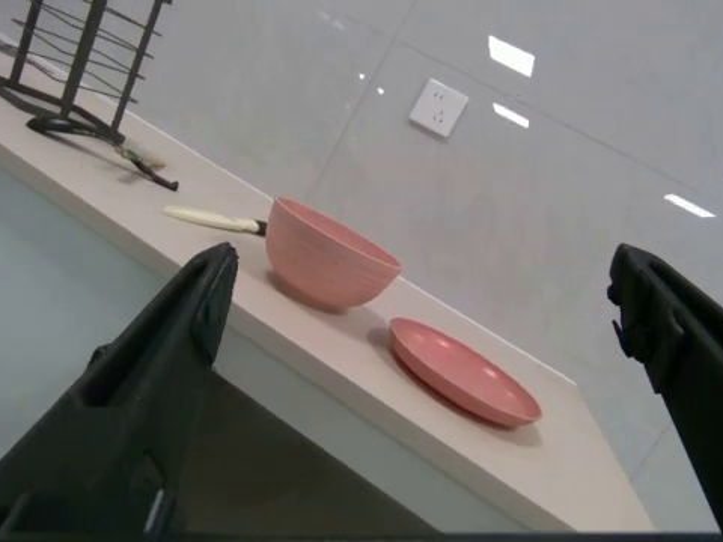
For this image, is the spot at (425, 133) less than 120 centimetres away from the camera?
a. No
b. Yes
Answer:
b.
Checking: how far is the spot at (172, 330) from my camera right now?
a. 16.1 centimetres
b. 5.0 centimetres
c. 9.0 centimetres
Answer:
c.
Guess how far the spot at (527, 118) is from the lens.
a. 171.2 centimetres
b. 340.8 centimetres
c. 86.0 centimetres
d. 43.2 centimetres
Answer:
c.
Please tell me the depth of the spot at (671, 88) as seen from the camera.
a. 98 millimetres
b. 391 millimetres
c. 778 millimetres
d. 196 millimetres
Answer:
c.
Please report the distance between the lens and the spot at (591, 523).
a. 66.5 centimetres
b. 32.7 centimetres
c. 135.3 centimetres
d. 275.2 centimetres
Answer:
b.
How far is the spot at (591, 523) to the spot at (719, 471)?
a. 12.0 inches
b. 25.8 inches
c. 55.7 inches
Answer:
a.
